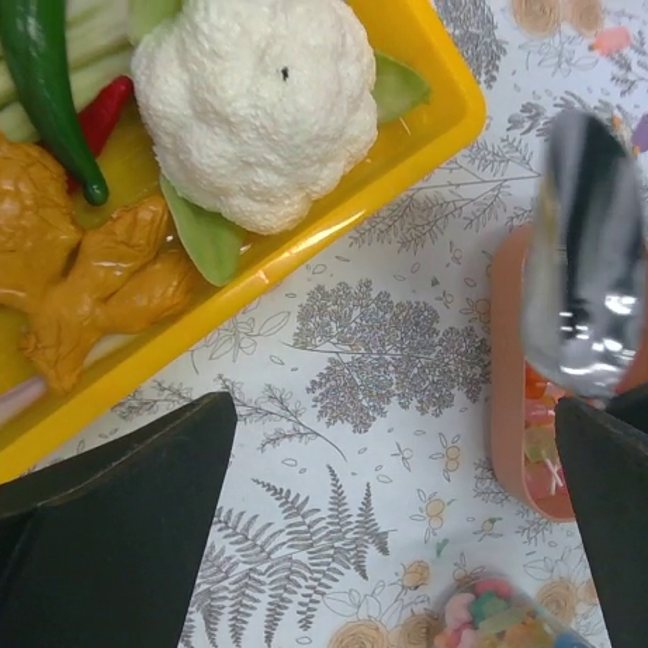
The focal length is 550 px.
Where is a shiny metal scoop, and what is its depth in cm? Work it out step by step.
Pixel: (585, 291)
Opposite edges: (528, 251), (646, 259)
Size in pixels = √((646 - 528)² + (259 - 251)²) = 118 px
Actual size ≈ 4.9 cm
Distance = focal length · actual size / size in pixels = 550 · 4.9 / 118 = 22.8 cm
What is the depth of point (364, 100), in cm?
25.6
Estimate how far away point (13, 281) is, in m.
0.226
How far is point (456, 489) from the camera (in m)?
0.357
